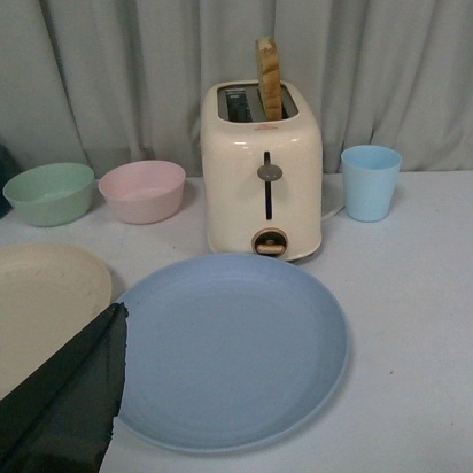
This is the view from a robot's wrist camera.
Q1. How much should the end effector move right or left, up or down, and forward or back to get to the blue plate seen at x=222, y=348 (cm)? No need to be exact.
A1. 4 cm left, 26 cm down, 22 cm forward.

